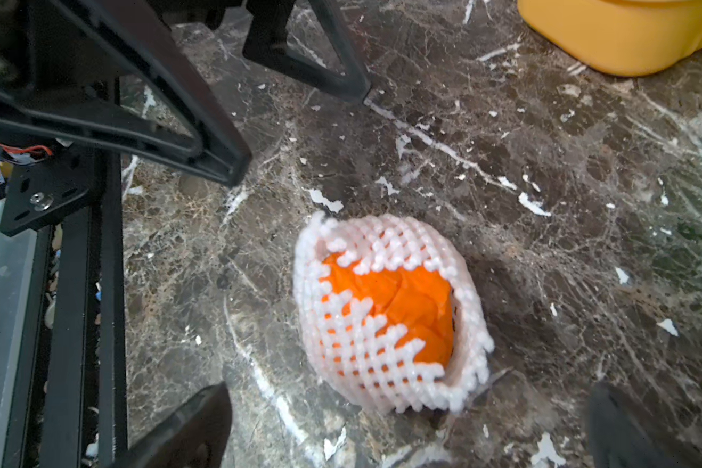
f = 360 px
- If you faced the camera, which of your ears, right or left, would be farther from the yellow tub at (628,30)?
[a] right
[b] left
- [a] right
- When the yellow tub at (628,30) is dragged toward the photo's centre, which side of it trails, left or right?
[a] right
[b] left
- [a] right
